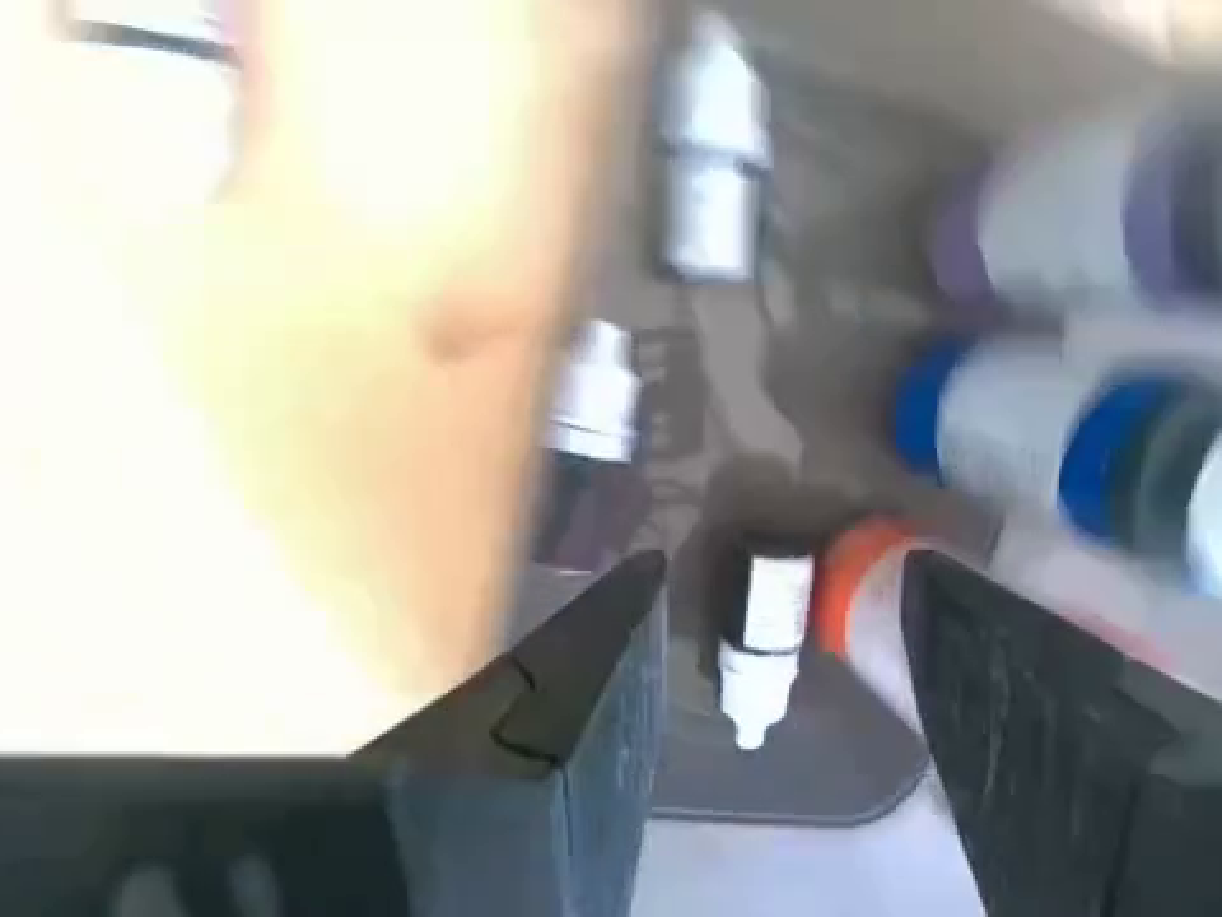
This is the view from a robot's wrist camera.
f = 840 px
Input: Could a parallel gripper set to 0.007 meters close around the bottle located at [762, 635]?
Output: No
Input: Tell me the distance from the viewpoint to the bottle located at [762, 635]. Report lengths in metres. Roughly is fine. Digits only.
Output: 0.18
